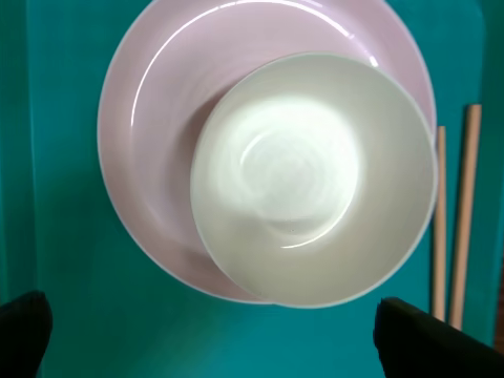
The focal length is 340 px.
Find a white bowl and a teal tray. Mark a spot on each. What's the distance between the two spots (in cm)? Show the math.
White bowl: pixel (314, 177), depth ~ 20.3 cm
Teal tray: pixel (142, 329), depth ~ 20.8 cm
Difference in the image plane ~ 13.9 cm
Depth difference = 20.8 - 20.3 = 0.5 cm
Distance = sqrt(difference in the image plane**2 + depth difference**2) = sqrt(13.9**2 + 0.5**2) = 13.9 cm
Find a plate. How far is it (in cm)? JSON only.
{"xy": [195, 45], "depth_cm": 18.6}
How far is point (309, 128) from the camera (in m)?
0.200
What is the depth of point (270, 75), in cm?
17.0
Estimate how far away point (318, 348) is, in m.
0.221
